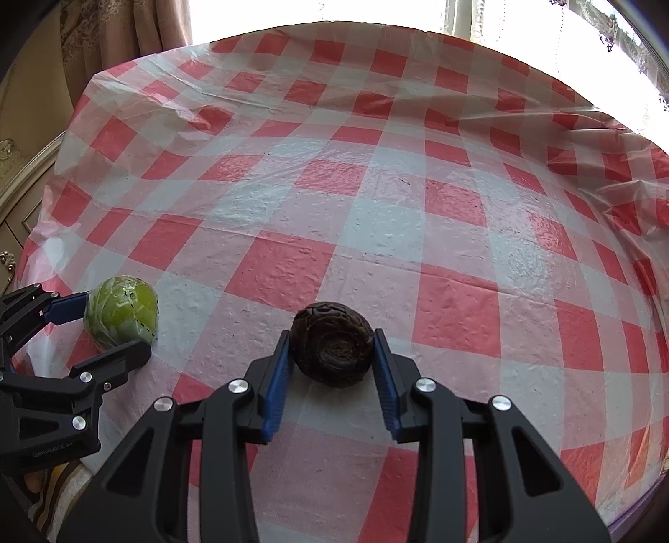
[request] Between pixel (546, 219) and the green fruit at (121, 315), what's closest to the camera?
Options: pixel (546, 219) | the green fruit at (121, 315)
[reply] the green fruit at (121, 315)
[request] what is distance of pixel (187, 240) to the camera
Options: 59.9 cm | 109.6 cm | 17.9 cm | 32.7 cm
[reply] 17.9 cm
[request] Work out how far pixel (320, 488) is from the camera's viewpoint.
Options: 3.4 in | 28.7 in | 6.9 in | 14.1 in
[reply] 3.4 in
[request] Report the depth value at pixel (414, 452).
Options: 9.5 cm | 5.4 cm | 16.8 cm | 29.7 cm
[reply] 9.5 cm
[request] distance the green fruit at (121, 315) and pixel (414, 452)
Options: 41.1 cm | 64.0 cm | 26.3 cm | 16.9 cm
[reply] 16.9 cm
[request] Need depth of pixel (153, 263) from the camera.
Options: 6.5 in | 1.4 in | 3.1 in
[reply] 6.5 in
